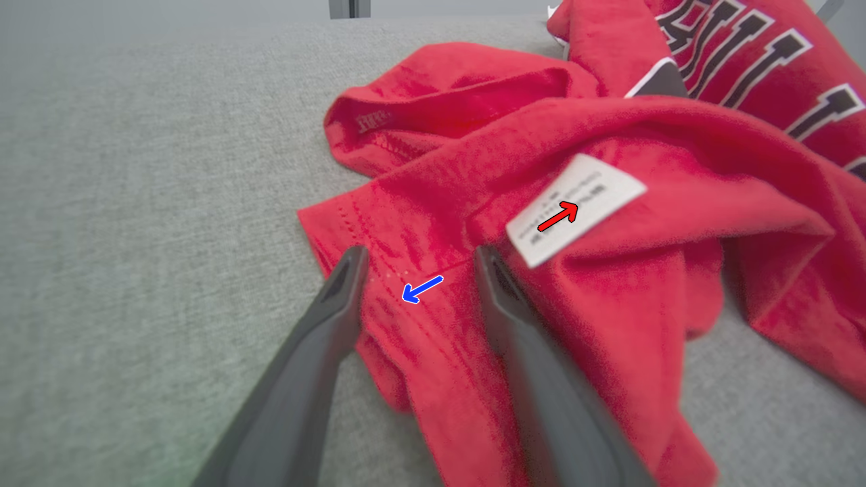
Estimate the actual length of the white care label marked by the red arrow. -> 30 millimetres
